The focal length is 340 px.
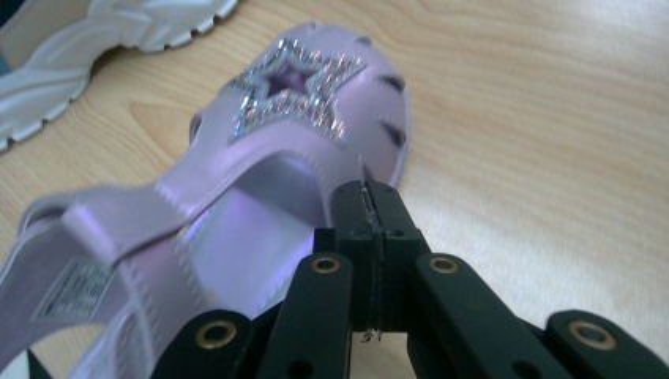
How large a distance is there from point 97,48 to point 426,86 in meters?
0.166

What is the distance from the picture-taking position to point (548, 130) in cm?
13.7

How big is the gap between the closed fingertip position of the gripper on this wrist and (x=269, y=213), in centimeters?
3.9

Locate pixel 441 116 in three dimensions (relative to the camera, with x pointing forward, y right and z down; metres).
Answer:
(0.147, 0.046, -0.031)

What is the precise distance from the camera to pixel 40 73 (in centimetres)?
16.5

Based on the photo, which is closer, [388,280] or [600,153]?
[388,280]

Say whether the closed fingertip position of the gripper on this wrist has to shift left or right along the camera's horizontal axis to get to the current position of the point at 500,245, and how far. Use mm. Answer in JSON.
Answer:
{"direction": "right", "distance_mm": 51}

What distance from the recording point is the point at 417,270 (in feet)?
0.226

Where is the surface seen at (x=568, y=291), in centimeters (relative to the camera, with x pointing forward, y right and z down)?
(11.4, 7.9, 3.4)

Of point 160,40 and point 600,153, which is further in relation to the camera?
point 160,40

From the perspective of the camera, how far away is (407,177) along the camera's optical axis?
0.453 ft

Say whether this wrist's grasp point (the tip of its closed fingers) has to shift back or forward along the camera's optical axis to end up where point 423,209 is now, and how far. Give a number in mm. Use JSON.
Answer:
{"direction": "forward", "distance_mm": 20}

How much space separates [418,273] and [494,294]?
0.014 m

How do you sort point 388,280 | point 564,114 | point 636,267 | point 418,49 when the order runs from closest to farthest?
point 388,280
point 636,267
point 564,114
point 418,49

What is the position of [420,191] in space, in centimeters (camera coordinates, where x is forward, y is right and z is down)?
(13.5, 3.4, 0.1)

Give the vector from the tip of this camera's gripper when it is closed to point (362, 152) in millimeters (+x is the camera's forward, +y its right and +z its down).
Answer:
(6, 1, -19)

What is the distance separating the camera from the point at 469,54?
0.157 m

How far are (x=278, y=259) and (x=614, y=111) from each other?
143 millimetres

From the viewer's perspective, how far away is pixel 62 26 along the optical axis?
0.518 ft

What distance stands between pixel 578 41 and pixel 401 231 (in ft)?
0.461

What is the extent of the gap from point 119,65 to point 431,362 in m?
0.210

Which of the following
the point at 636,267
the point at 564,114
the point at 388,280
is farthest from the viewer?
the point at 564,114

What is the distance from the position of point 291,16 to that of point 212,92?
60 millimetres

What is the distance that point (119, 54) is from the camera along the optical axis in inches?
7.51

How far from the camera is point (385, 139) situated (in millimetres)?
127

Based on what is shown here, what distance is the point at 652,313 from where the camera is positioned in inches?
4.25
